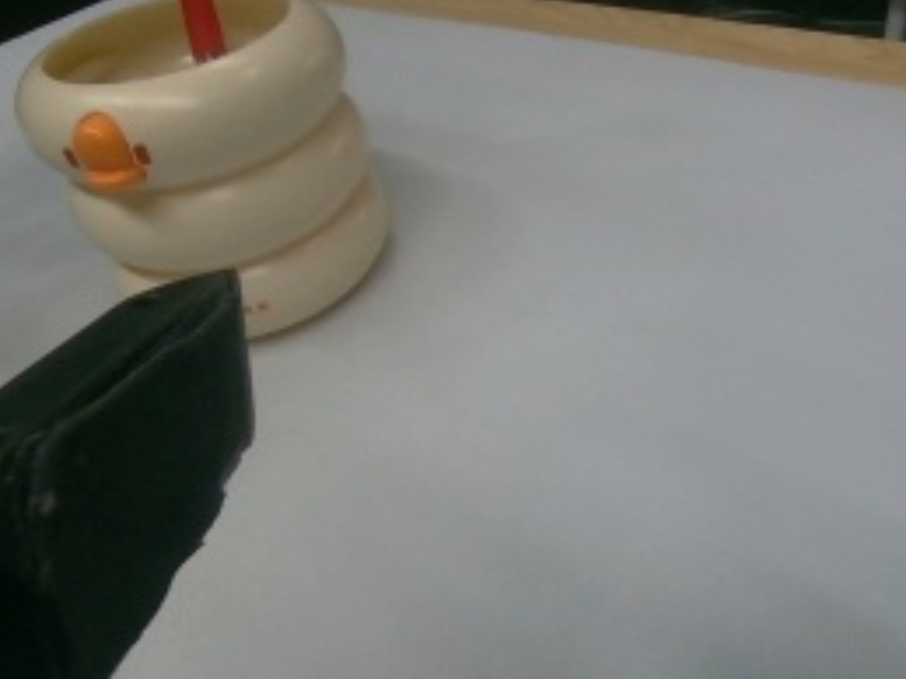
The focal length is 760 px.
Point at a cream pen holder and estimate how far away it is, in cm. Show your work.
Position in the image: (211, 152)
Edges: (71, 205), (361, 126)
Span in the image = sqrt((361 - 71)**2 + (205 - 126)**2) = 301 px
True span ~ 9.5 cm
Depth = focal length * true span / span in the image = 760 * 9.5 / 301 = 24.0 cm
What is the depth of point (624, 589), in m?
0.187
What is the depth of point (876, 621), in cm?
17.5
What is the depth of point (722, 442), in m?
0.217
